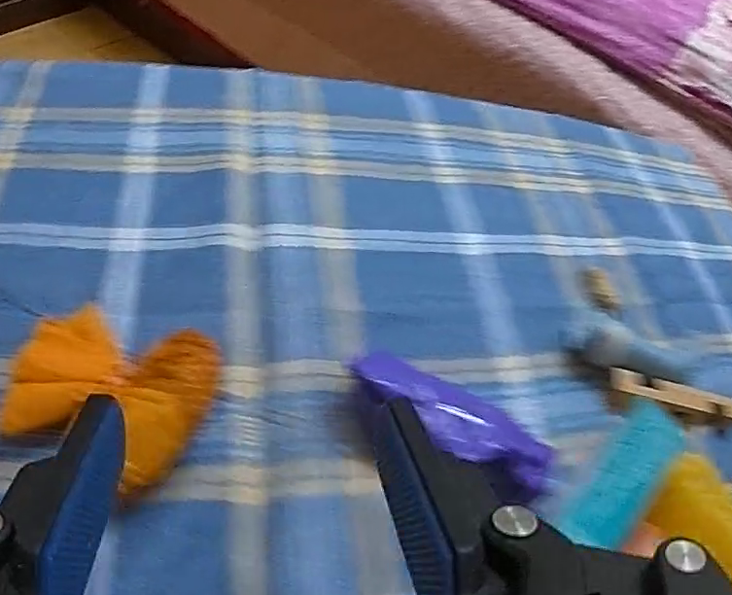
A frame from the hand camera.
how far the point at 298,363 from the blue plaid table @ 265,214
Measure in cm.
7.6 cm
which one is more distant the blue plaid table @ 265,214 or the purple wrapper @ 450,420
the blue plaid table
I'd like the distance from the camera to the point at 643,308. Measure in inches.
10.9 in
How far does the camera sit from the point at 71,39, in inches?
51.4 in
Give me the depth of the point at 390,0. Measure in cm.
81.3 cm
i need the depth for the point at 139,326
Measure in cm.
20.2 cm
